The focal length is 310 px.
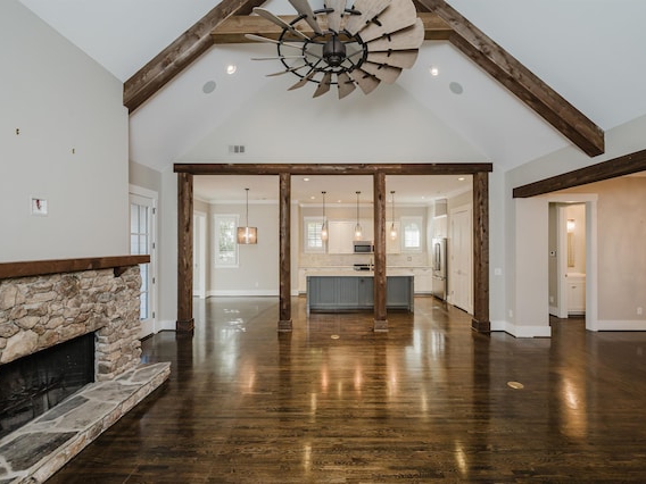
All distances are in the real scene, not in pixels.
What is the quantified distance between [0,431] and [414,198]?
8713mm

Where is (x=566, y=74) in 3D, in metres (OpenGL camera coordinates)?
(2.65, 1.82, -3.41)

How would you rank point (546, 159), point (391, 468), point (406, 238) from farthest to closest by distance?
point (406, 238) → point (546, 159) → point (391, 468)

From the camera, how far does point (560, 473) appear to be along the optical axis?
2.14 m

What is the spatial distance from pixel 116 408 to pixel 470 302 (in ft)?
21.1

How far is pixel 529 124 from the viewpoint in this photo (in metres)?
4.31

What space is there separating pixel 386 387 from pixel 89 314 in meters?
3.06

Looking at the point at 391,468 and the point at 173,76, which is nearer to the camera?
the point at 391,468

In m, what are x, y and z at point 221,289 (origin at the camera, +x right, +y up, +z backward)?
(-2.99, -1.39, -9.22)

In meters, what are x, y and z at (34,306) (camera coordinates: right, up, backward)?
(-2.23, -0.50, -2.43)

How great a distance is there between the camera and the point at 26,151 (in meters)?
2.50

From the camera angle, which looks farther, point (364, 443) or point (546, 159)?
point (546, 159)

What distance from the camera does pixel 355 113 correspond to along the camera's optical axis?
516 cm

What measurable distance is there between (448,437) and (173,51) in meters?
4.79

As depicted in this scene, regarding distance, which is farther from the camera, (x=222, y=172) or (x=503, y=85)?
(x=222, y=172)

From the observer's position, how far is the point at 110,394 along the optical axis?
2.92m

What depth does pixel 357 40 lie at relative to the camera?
2.78 metres

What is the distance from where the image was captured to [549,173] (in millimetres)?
4495

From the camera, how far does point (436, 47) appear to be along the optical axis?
13.4 ft

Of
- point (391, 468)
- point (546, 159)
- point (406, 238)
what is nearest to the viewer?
point (391, 468)

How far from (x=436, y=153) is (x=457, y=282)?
3.45 meters

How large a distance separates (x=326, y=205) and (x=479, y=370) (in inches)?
263

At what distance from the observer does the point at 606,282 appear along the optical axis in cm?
564
